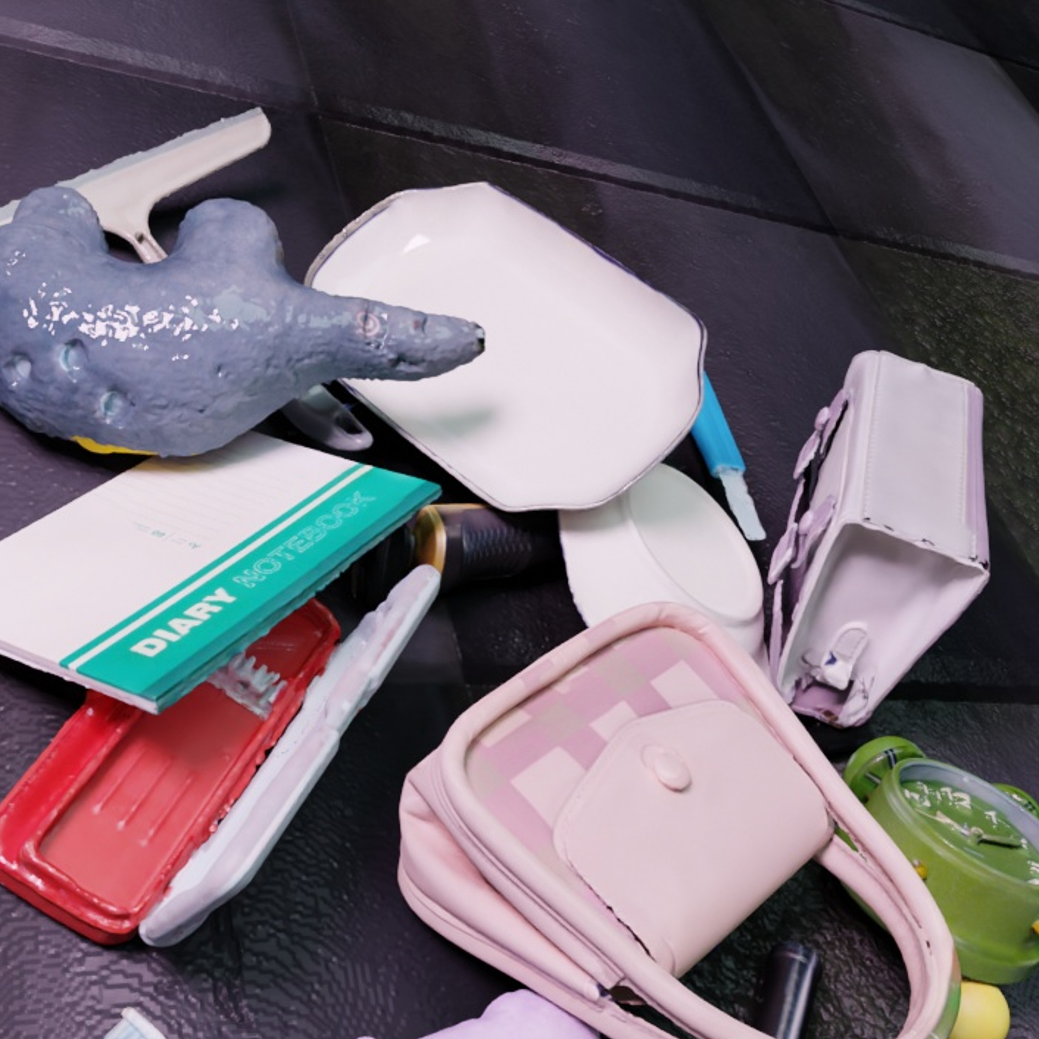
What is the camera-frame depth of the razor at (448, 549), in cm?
74.0
